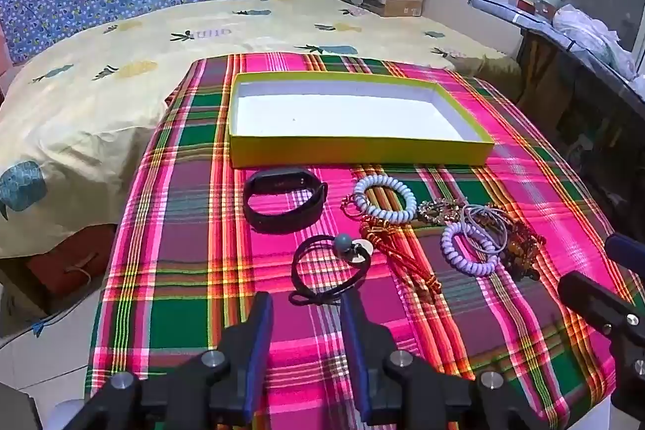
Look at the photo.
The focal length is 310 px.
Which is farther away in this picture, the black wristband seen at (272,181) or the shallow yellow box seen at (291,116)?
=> the shallow yellow box
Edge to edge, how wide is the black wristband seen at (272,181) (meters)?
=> around 0.07 meters
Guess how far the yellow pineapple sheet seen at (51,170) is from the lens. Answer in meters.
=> around 0.39 meters
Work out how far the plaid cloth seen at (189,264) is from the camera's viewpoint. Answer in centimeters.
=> around 20 centimeters
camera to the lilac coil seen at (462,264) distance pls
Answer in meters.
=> around 0.21 meters
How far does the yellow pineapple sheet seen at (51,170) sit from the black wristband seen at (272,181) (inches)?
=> around 18 inches
